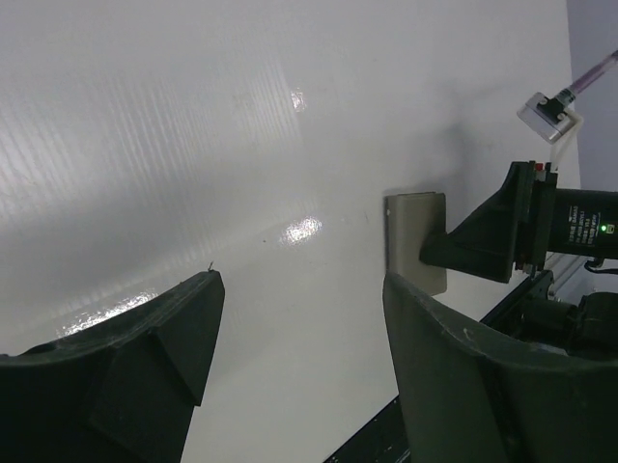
**How far away from the viewer does the spot at (140, 423) sit, in centimeters?**
Approx. 8.0 cm.

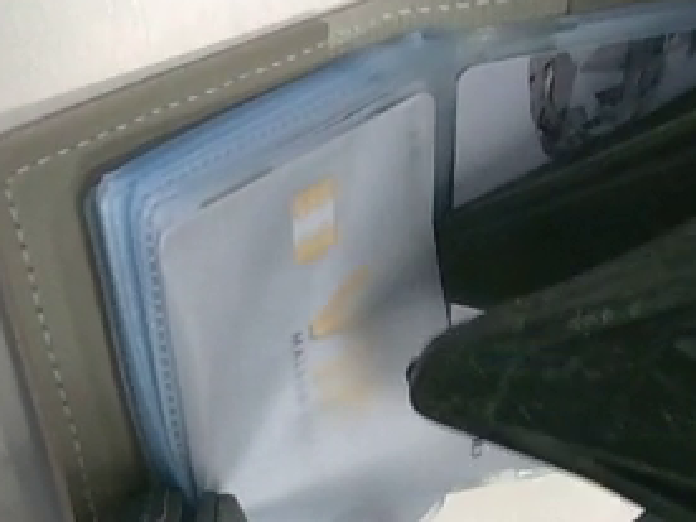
**How far away from the viewer does the spot at (288, 41) sit, in centimeters?**
Approx. 14.4 cm.

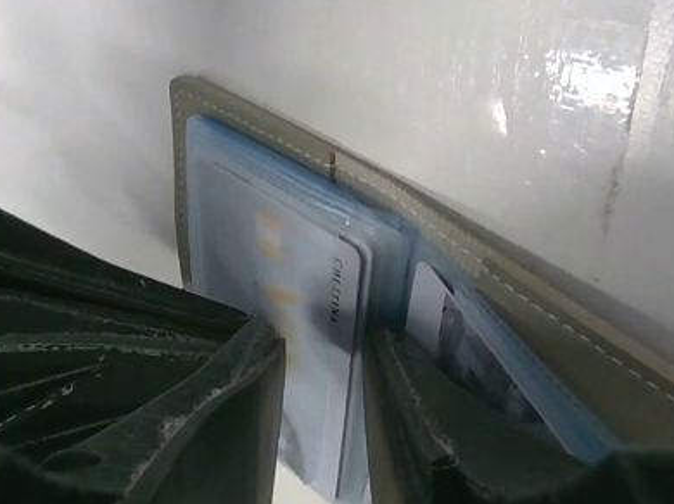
**How far away from the viewer does the spot at (204, 206) sit, in centimeters?**
Approx. 17.7 cm.

